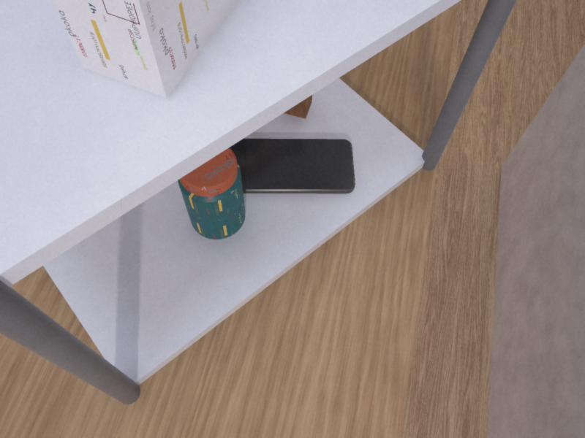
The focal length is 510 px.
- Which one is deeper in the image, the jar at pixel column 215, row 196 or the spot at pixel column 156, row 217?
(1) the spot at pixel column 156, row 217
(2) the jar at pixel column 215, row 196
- 1
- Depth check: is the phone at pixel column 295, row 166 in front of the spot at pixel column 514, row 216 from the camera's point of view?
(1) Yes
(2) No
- 1
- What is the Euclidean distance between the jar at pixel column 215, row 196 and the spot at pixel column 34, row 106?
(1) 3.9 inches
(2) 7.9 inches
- 2
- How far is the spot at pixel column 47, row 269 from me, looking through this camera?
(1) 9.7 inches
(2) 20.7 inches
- 2
